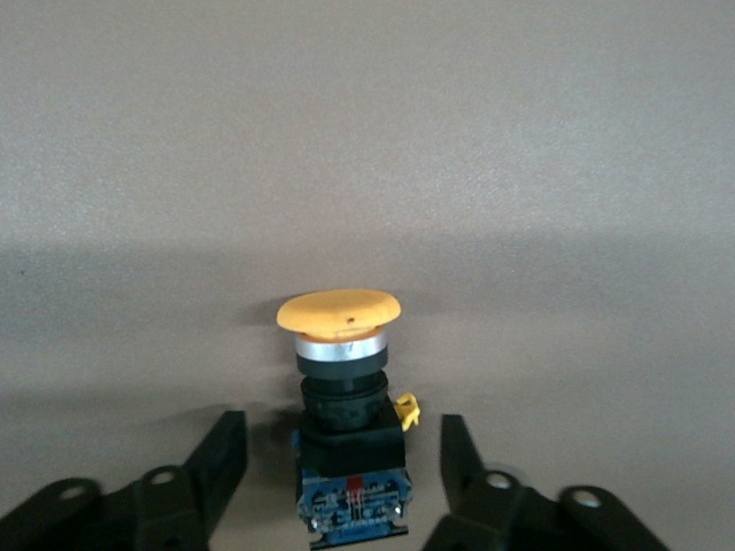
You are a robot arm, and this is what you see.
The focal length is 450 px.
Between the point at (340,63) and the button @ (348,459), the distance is 12.9 centimetres.
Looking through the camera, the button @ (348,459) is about 13.3 centimetres away.
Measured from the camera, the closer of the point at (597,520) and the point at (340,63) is the point at (597,520).
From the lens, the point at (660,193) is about 17.3 centimetres away.
